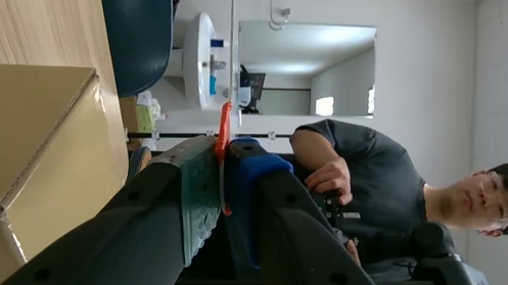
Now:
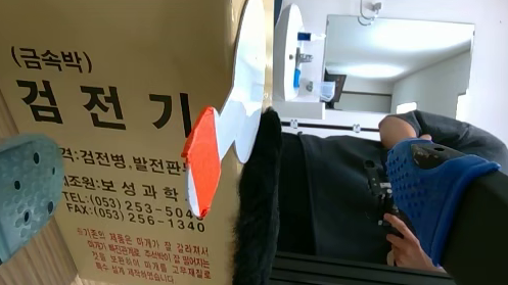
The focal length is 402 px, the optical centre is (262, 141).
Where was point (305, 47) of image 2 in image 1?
[218, 54]
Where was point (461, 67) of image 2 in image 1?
[369, 63]
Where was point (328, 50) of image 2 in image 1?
[244, 53]
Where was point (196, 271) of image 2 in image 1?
out of view
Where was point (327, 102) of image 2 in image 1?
[244, 107]
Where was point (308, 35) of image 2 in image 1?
[220, 41]
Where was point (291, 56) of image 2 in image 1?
[205, 64]
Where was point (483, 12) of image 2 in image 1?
[383, 16]
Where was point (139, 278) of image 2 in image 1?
out of view
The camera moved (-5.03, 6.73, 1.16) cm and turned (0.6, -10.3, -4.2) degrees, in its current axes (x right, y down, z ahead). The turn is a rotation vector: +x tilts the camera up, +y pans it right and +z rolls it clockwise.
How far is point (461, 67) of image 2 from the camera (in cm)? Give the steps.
Same point in image 1: (369, 63)
Lens distortion: small
Corrected for the turn = (369, 63) rotated by (-0.6, 10.3, 4.2) degrees = (457, 73)
Parallax in y = 73 - 67 = 6 px, too small to triangulate
Estimated depth ≈ 258.3 cm
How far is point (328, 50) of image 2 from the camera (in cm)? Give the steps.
Same point in image 1: (244, 53)
Lens distortion: small
Corrected for the turn = (244, 53) rotated by (-0.6, 10.3, 4.2) degrees = (323, 58)
Parallax in y = 58 - 50 = 8 px, too small to triangulate
Estimated depth ≈ 285.4 cm
